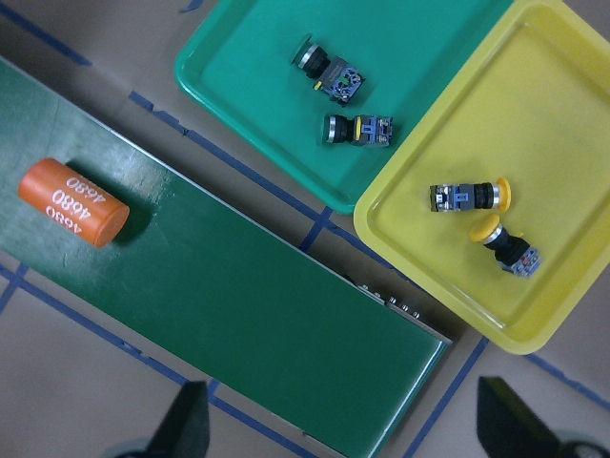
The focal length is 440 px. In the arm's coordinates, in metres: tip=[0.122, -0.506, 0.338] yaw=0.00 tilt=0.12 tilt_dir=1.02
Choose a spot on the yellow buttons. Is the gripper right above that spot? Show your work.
Yellow buttons: at (467, 197)
Spot straight below the gripper: (302, 287)
Offset right in the picture ~ 0.176 m
Offset up in the picture ~ 0.087 m
Picture right, in the arm's axes = (cos(yaw), sin(yaw)) = (cos(0.00), sin(0.00)) = (1.000, 0.000)
Picture up, in the arm's axes = (-sin(yaw), cos(yaw)) = (0.000, 1.000)
Move = offset right * picture right + offset up * picture up = 0.176 * (1.000, 0.000) + 0.087 * (0.000, 1.000) = (0.176, 0.087) m
New position = tip + move = (0.122, -0.506) + (0.176, 0.087) = (0.298, -0.419) m
Length of the move = sqrt(0.176**2 + 0.087**2) = 0.196 m
Lined up (within 0.02 m)? 0.196 >= 0.02, so no
